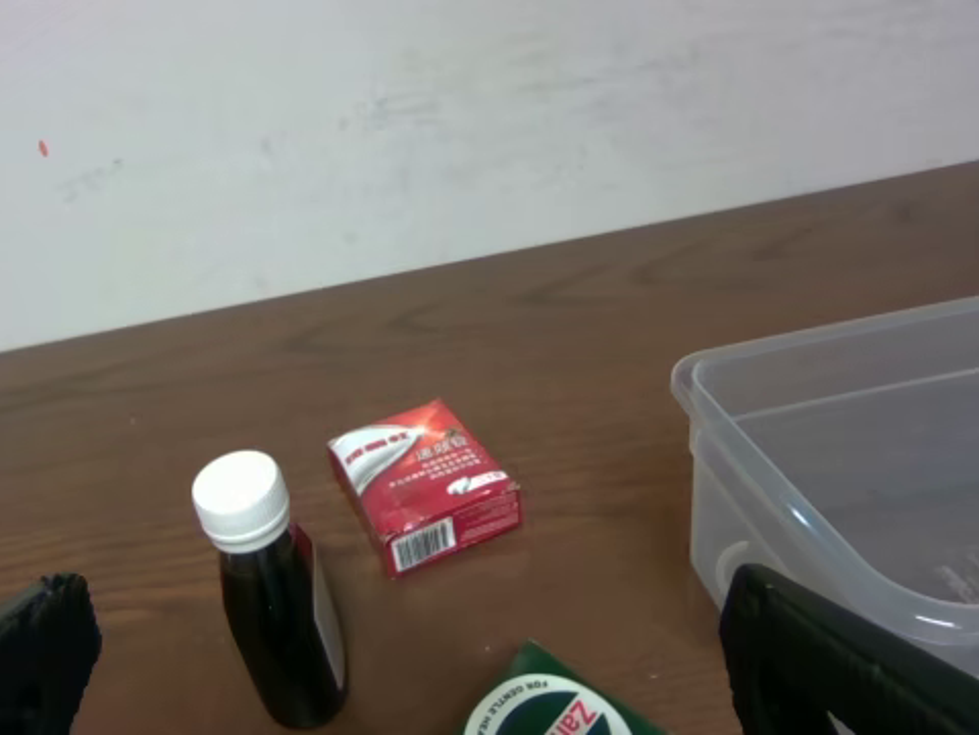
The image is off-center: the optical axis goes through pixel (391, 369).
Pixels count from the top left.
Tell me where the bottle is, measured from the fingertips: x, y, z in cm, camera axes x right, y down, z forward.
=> [-3.8, 5.2, 13.6]
